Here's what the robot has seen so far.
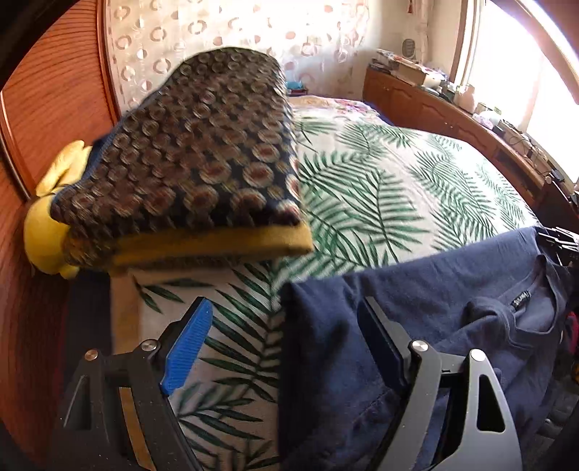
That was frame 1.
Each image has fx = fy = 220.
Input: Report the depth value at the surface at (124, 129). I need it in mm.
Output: 146mm
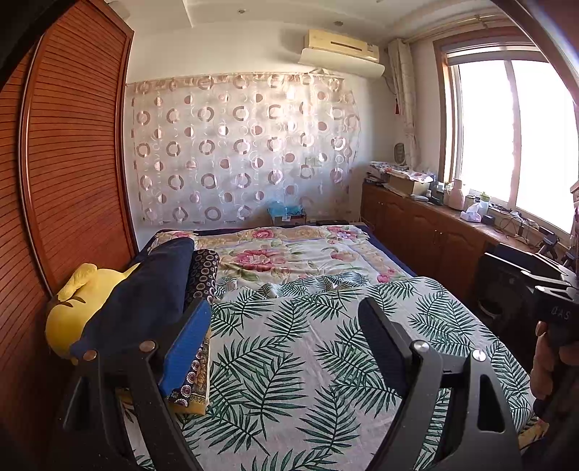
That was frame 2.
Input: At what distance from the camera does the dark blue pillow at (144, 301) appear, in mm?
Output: 261mm
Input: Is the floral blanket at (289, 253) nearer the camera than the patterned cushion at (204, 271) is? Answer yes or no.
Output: No
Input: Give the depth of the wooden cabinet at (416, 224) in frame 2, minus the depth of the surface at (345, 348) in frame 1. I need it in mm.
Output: 1389mm
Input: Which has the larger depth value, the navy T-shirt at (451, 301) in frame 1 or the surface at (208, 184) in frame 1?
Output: The navy T-shirt at (451, 301) in frame 1
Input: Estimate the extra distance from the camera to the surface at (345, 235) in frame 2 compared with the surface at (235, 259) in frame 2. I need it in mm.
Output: 324mm
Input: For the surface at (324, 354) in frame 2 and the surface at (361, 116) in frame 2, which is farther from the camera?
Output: The surface at (361, 116) in frame 2
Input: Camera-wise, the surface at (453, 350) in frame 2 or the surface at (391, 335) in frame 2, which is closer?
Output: The surface at (391, 335) in frame 2
